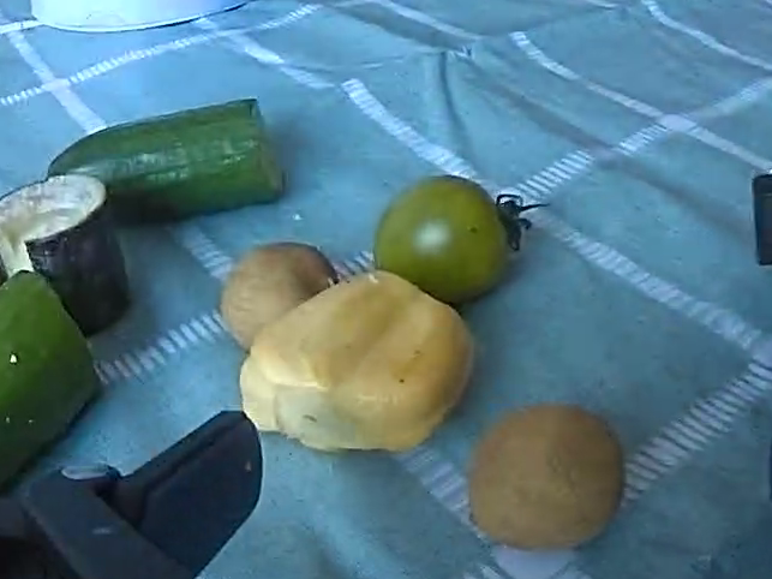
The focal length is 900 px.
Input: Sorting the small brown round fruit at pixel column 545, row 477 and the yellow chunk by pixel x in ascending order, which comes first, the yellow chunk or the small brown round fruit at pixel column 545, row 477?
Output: the yellow chunk
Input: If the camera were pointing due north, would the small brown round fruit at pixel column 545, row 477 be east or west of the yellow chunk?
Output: east
